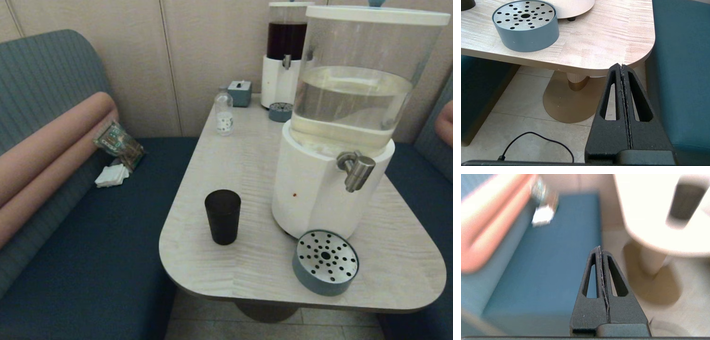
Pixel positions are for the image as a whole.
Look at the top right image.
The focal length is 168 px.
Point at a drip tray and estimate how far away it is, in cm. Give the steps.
Pixel: (526, 26)
Endpoints: (497, 31), (557, 19)
Size in the image = sqrt((557 - 497)**2 + (31 - 19)**2) = 61 px
Physical size ~ 11.2 cm
Depth = focal length * physical size / size in the image = 168 * 11.2 / 61 = 30.8 cm
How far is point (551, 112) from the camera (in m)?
1.054
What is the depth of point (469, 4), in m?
0.419
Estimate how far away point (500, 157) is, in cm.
86.9
